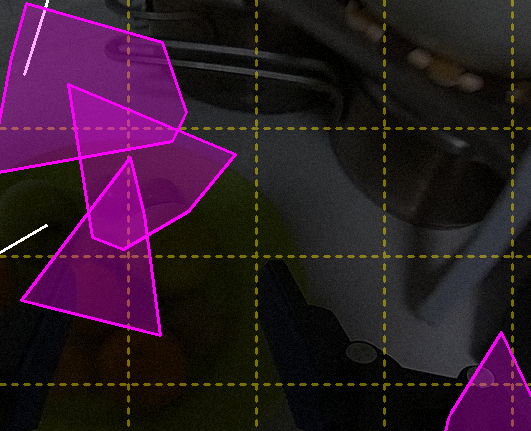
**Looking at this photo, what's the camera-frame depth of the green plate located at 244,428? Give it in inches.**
7.0

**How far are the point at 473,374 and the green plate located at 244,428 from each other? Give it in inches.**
5.0

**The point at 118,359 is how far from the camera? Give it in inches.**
6.7

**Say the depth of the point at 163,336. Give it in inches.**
7.2

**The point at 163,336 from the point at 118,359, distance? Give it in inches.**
0.9

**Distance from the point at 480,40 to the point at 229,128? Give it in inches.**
8.5

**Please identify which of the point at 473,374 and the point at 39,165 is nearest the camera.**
point at 473,374

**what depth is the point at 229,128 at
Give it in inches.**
13.1

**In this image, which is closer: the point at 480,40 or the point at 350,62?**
point at 480,40

